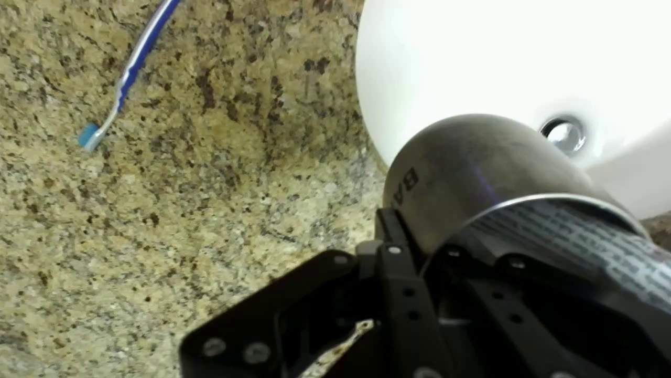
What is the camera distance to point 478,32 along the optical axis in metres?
0.307

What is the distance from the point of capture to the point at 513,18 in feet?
0.992

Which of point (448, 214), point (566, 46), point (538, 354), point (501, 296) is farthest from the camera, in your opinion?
point (566, 46)

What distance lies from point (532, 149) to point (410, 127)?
19.7cm

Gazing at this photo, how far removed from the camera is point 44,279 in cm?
40.2

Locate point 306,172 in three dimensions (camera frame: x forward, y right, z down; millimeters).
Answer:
(346, -26, -16)

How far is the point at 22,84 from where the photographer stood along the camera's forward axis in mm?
341

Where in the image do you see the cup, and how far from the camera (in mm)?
[471,157], 143 mm

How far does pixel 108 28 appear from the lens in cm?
32.0

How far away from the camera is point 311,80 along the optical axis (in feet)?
1.057

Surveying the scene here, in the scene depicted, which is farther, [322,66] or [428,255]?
[322,66]

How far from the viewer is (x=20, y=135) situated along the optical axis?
0.355 metres

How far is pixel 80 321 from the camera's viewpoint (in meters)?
0.416

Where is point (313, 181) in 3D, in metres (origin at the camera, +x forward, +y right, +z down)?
(0.348, -0.020, -0.008)

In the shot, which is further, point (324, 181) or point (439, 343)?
point (324, 181)

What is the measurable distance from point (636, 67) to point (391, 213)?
0.936 feet

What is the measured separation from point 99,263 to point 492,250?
15.42 inches

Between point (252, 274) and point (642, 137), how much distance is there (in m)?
0.366
